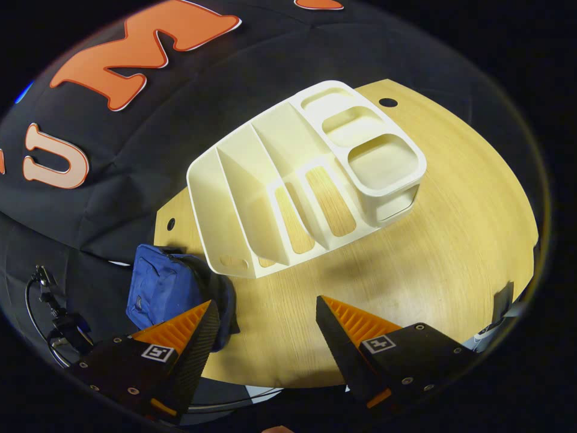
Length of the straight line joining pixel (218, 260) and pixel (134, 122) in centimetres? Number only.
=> 41.3
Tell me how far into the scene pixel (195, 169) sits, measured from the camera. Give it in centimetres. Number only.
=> 34.8
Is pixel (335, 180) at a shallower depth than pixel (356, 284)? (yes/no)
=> no
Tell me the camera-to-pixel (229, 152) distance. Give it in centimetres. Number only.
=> 34.0
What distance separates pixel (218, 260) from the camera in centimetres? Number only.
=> 30.8
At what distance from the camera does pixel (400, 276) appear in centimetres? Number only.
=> 26.4
